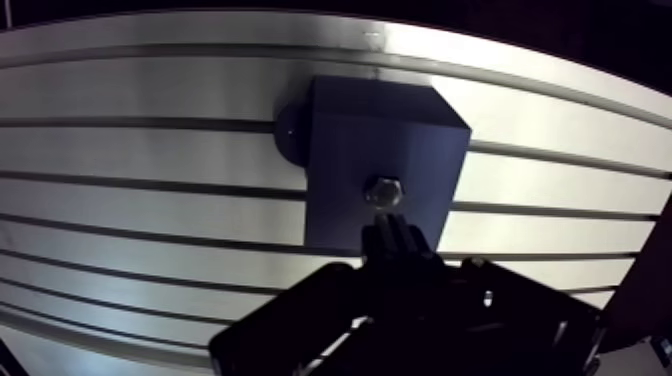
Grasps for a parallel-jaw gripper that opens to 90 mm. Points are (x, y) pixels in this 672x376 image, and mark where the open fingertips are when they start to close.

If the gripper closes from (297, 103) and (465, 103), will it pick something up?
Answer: Yes

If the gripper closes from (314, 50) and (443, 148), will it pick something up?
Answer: No

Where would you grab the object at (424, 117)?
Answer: [[382, 215], [416, 66]]

